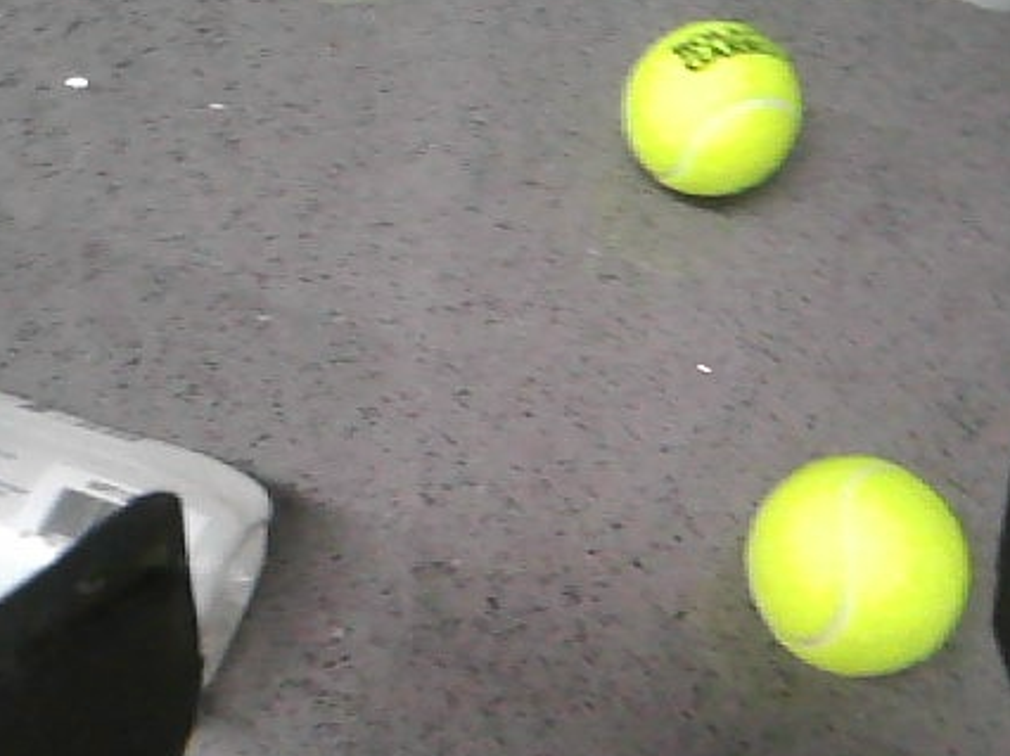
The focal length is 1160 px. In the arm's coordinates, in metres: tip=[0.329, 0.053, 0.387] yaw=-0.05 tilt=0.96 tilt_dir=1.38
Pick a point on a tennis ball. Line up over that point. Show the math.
Tennis ball: at (854, 543)
Going straight down, the gripper lands: below the image
Error right in the image ≈ 0.116 m
Error up in the image ≈ 0.079 m
Image right, in the arm's axes = (cos(yaw), sin(yaw)) = (cos(-0.05), sin(-0.05)) = (0.999, -0.050)
Image up, in the arm's axes = (-sin(yaw), cos(yaw)) = (0.050, 0.999)
Move = error right × image right + error up × image up = 0.116 × (0.999, -0.050) + 0.079 × (0.050, 0.999) = (0.120, 0.073) m
New position = tip + move = (0.329, 0.053) + (0.120, 0.073) = (0.449, 0.126) m
Distance to move = √(0.120² + 0.073²) = 0.140 m
Lined up before the move (within 0.02 m)? 0.140 ≥ 0.02, so no
